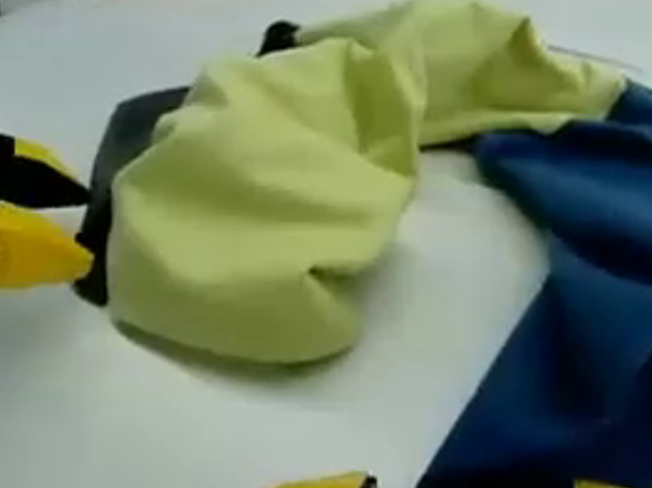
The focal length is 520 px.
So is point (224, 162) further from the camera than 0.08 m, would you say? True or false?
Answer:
true
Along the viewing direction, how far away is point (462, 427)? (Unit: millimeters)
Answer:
121 mm
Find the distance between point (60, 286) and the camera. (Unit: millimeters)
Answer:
202 mm
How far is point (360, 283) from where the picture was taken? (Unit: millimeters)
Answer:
182 mm
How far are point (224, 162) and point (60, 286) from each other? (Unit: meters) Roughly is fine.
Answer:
0.09 m
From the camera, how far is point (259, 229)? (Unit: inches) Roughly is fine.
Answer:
7 in
